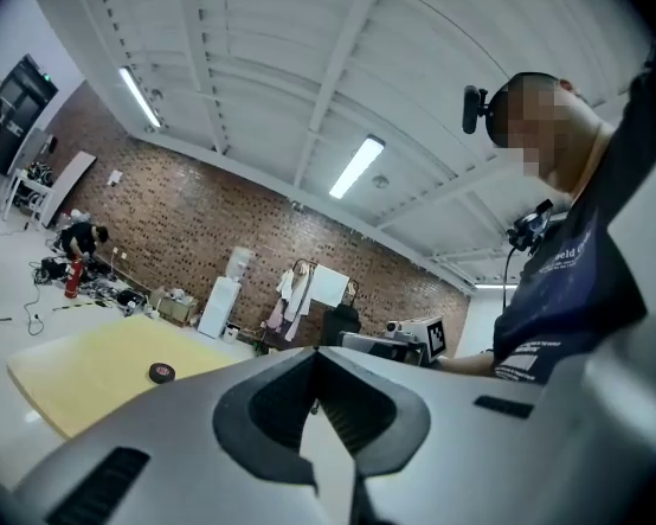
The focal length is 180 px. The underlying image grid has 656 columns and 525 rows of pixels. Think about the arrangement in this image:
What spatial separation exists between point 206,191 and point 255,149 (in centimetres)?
109.3

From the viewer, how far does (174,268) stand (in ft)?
7.363

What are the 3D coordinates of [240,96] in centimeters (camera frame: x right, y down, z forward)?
(-104.9, -207.9, 156.5)

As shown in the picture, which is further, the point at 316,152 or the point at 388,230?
the point at 388,230

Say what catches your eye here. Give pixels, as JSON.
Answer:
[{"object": "table", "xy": [85, 369]}]

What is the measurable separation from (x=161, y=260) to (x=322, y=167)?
298.5 centimetres

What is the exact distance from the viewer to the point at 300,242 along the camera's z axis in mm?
2926

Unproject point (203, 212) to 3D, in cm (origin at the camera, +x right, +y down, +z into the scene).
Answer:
(-202.8, -80.9, 244.9)

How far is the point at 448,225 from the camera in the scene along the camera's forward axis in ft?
8.582

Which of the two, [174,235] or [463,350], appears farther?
[463,350]

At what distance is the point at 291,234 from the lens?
2.893 meters

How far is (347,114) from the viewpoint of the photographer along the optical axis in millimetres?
1570

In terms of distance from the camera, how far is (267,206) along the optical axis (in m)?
2.795

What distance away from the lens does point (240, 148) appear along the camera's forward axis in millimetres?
2611

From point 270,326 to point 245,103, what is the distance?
9.716 feet

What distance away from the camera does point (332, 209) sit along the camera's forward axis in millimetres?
3127

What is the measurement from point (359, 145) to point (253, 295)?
2.604m

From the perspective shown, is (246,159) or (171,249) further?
(246,159)
